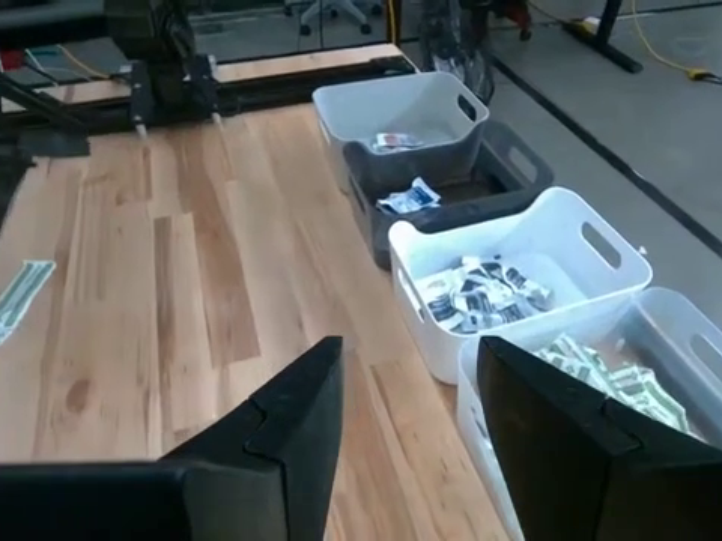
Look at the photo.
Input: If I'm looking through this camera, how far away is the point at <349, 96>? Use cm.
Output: ~64 centimeters
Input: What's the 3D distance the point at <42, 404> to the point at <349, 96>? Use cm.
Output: ~48 centimeters
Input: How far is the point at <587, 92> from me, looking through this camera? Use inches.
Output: ~104 inches
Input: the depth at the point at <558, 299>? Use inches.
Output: ~18 inches
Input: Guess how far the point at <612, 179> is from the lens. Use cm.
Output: ~206 centimeters
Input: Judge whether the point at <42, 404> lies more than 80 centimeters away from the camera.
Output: no
